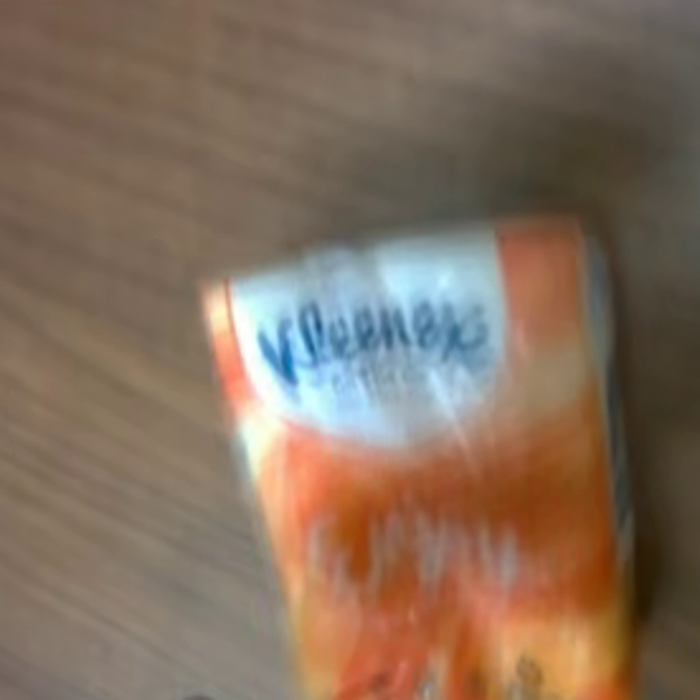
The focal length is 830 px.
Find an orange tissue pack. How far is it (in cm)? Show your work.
Location: (409, 348)
Endpoints: (263, 524), (624, 469)
Apparent size = sqrt((624 - 263)^2 + (524 - 469)^2) = 365 px
Actual size ≈ 5.1 cm
Distance from the camera = focal length * actual size / apparent size = 830 * 5.1 / 365 = 11.6 cm
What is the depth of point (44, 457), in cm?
15.8
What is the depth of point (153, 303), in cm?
14.4
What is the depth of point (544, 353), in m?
0.10
